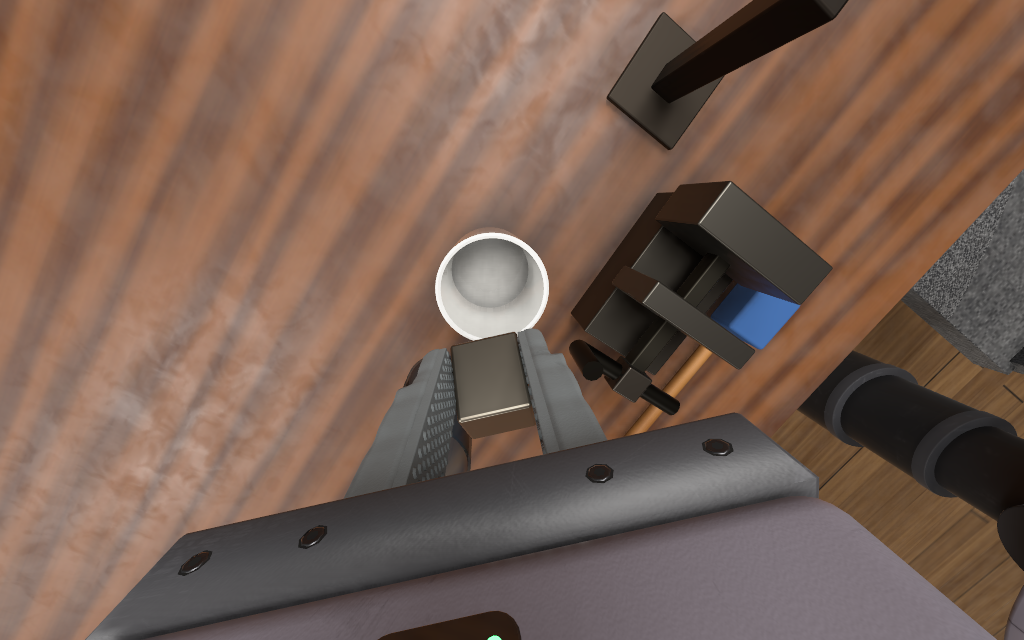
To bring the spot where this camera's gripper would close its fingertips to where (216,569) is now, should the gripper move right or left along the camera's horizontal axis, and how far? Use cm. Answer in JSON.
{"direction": "left", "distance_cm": 3.7}

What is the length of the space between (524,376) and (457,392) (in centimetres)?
3.1

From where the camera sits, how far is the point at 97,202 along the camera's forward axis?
1.130ft

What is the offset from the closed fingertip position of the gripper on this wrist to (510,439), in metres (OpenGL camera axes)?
(0.010, -0.123, -0.270)

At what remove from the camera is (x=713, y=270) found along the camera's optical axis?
1.004ft

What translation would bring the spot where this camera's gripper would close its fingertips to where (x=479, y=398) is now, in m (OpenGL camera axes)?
(-0.003, -0.015, 0.014)

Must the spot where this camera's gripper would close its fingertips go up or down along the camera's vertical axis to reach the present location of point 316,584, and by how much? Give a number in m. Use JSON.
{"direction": "down", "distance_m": 0.019}

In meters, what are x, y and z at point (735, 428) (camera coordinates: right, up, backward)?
(0.040, -0.020, -0.068)

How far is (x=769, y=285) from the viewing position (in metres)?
0.29

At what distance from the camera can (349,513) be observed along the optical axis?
6.9 centimetres

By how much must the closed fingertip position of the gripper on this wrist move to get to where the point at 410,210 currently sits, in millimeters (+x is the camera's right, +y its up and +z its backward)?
(-86, 127, -183)

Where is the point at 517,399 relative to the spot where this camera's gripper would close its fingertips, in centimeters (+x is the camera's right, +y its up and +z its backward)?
(1.4, -1.5, 1.7)

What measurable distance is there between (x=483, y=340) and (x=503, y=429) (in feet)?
0.15

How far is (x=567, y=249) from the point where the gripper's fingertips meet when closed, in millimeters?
237

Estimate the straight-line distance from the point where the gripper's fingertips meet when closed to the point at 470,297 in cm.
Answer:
21.4

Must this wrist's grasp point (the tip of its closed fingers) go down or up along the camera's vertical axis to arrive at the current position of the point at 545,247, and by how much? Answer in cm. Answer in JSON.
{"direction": "up", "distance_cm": 9.5}

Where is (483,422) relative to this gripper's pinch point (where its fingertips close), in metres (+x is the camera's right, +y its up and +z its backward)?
(-0.001, -0.026, 0.013)

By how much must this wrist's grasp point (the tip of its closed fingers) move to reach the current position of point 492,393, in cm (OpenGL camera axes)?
(0.3, -1.3, 1.4)

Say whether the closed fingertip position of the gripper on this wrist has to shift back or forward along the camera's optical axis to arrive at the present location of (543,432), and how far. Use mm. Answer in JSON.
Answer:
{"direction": "back", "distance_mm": 85}

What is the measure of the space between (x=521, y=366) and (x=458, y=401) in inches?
1.29
